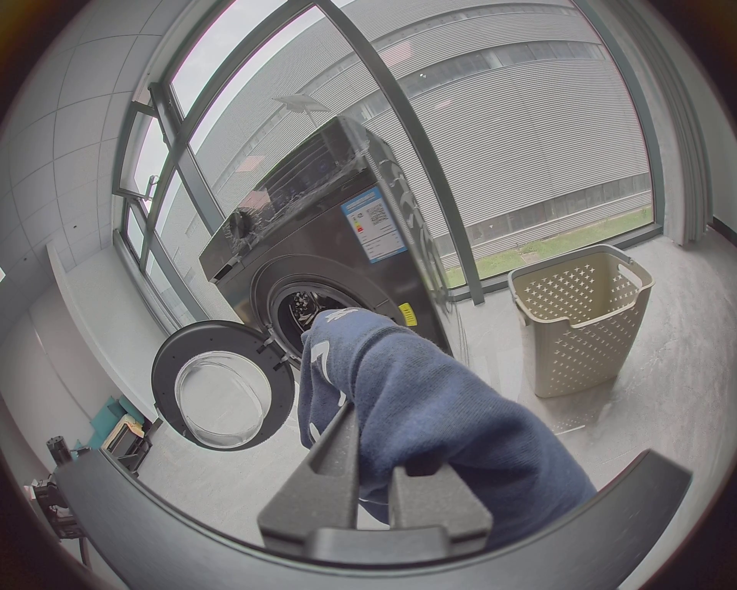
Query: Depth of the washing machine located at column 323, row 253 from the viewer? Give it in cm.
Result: About 35.8 cm.
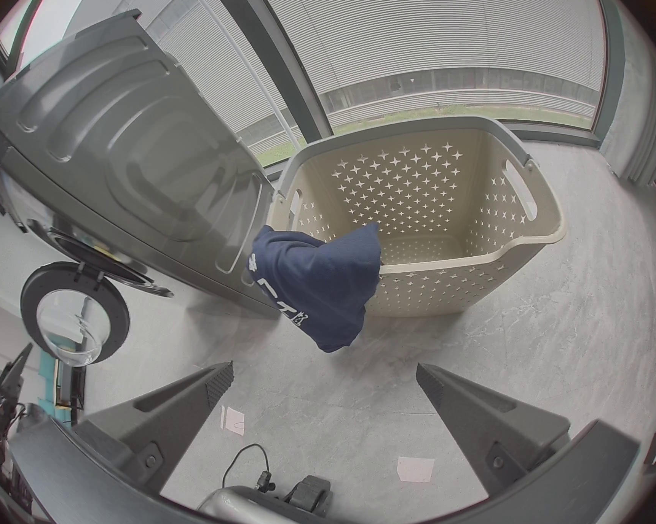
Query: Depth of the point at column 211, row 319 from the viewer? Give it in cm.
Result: About 70.6 cm.
